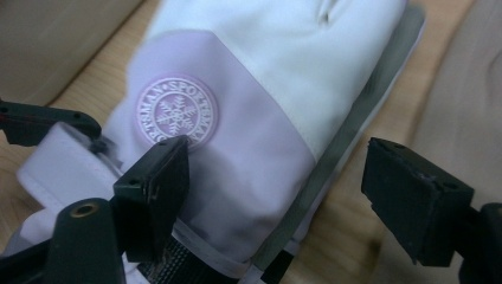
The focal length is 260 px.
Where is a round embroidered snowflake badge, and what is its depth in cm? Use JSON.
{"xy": [177, 113], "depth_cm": 10.0}
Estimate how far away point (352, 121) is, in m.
0.138
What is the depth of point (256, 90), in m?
0.111
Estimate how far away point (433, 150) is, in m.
0.126
